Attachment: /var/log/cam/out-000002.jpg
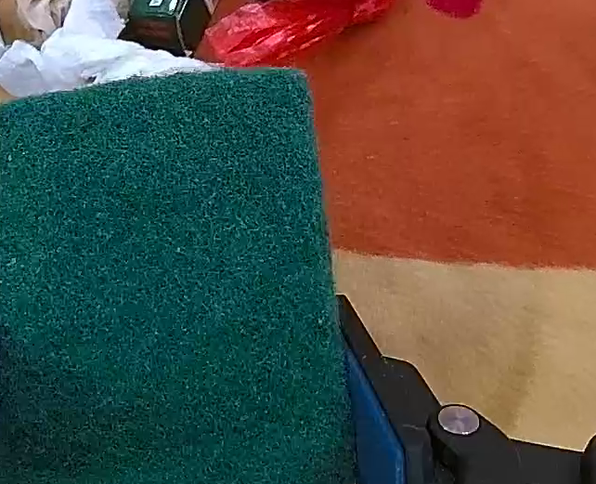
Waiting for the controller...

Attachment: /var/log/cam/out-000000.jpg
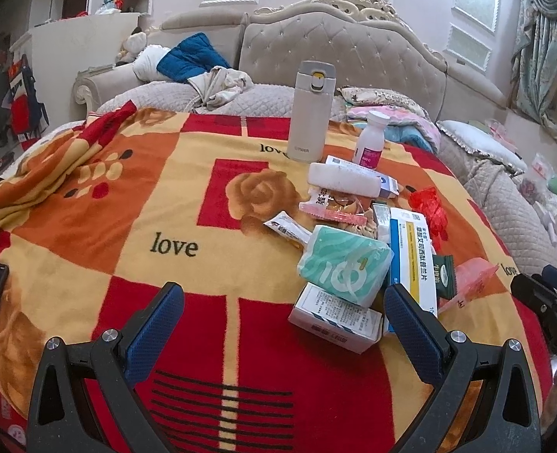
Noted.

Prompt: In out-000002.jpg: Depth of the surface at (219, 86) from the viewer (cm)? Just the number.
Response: 10.8

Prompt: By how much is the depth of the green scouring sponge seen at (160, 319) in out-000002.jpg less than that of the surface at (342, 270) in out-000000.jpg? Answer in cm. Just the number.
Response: 8.4

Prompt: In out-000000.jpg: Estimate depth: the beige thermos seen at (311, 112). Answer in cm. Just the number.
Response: 33.4

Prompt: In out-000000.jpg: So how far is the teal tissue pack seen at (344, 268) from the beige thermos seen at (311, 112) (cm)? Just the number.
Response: 25.8

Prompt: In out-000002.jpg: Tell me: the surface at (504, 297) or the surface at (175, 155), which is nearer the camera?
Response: surface at (175, 155)

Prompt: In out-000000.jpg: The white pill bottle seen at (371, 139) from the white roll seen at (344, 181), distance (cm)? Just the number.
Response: 17.5

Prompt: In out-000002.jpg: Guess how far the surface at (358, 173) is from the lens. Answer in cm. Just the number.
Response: 18.4

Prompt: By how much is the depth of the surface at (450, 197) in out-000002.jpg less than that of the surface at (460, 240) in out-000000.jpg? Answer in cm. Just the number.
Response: 11.5

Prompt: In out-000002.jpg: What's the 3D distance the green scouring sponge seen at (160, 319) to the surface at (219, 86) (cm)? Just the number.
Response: 4.6

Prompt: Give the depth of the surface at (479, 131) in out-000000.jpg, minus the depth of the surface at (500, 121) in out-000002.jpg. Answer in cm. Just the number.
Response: 94.4

